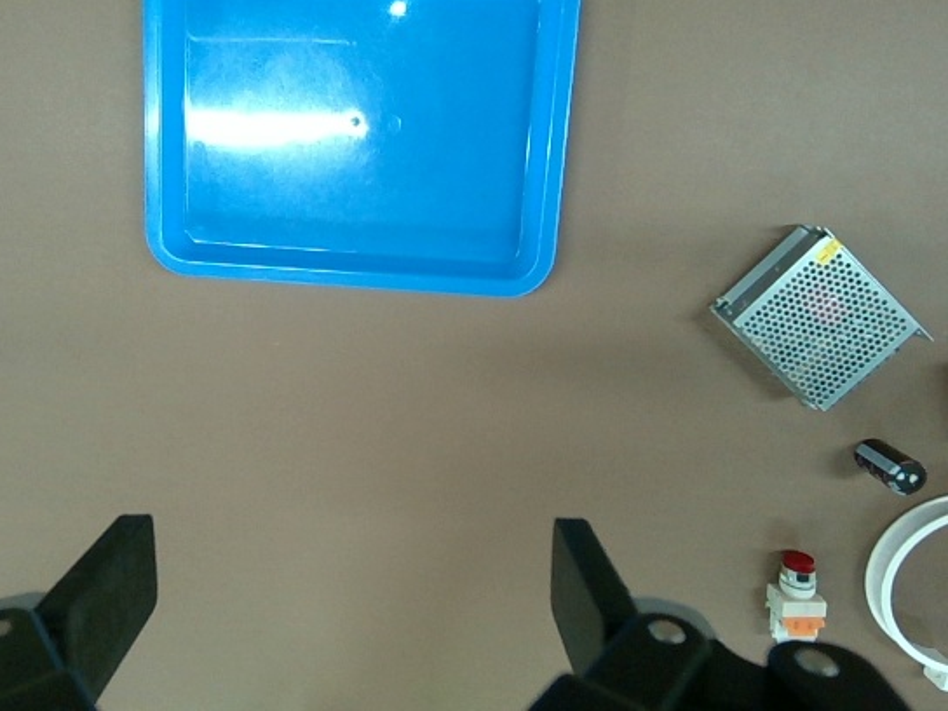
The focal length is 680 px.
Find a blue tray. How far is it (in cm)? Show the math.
Position in the image: (358, 100)
Edge pixels: (144, 98), (567, 124)
Apparent size = √((567 - 144)² + (124 - 98)²) = 424 px
Physical size ≈ 33.2 cm
Depth = focal length × physical size / apparent size = 680 × 33.2 / 424 = 53.2 cm
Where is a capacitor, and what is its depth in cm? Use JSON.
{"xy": [900, 471], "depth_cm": 53.3}
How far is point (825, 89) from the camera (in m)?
0.525
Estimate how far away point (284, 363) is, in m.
0.594
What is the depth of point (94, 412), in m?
0.614
